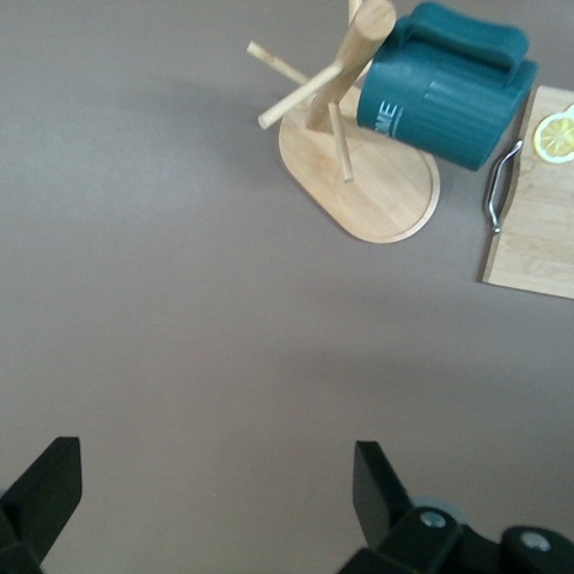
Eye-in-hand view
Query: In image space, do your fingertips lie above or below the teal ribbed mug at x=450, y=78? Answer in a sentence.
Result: The fingertips appear below the teal ribbed mug at x=450, y=78 in the picture.
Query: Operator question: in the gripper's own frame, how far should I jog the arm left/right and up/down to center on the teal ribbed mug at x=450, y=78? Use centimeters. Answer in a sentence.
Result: The in-plane displacement from the gripper axis to the teal ribbed mug at x=450, y=78 amounts to 14.2 cm to the right and 18.9 cm up.
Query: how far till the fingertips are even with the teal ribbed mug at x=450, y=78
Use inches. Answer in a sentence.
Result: Ignoring sideways offset, the teal ribbed mug at x=450, y=78 is ahead of the fingertips along the gripper's pointing direction by 6.0 in.
